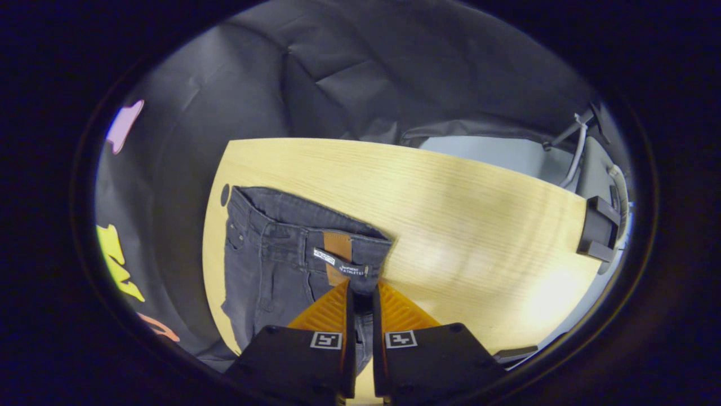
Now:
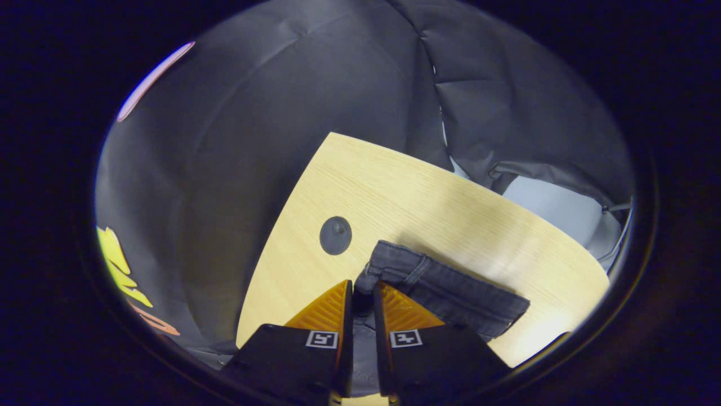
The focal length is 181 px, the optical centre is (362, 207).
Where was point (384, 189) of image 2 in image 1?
[238, 160]
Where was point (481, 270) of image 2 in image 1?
[258, 178]
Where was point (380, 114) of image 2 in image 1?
[262, 120]
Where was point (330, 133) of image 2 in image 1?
[229, 141]
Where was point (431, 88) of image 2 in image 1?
[314, 88]
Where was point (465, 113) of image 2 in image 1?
[347, 97]
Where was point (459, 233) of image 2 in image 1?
[253, 164]
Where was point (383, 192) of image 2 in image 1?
[238, 162]
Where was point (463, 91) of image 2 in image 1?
[336, 81]
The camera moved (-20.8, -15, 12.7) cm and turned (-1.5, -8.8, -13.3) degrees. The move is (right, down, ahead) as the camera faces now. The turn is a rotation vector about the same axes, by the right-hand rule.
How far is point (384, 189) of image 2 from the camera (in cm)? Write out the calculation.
Match in image 1: (238, 160)
Lens distortion: too large to triangulate
Depth ≈ 21.3 cm
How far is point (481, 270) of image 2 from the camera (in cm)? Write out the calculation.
Match in image 1: (258, 178)
Lens distortion: too large to triangulate
Depth ≈ 12.7 cm
